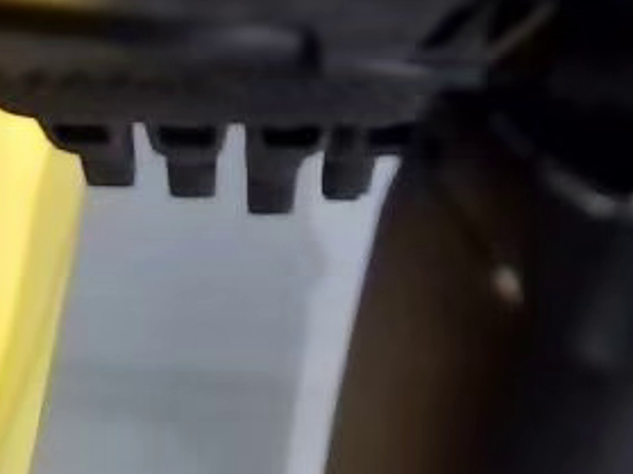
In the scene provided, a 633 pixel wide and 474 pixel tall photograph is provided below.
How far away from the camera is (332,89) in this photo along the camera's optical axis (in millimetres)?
63

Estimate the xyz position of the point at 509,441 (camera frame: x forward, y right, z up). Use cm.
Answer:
(4.6, 1.2, -1.3)

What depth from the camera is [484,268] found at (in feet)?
0.16

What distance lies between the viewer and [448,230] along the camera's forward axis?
5.2 cm

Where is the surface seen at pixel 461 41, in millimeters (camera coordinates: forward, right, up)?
(55, 11, 15)

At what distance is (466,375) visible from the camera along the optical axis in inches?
1.87

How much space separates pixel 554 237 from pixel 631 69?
0.02m

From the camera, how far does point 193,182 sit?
0.11 metres

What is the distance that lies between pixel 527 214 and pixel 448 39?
1.6cm

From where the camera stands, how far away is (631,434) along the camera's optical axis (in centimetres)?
4.4

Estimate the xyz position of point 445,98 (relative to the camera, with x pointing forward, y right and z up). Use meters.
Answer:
(0.058, 0.010, 0.011)

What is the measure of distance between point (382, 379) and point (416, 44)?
27 millimetres

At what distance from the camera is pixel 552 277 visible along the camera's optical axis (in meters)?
0.04

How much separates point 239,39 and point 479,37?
18mm

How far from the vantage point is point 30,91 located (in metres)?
0.07

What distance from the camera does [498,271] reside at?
47 millimetres
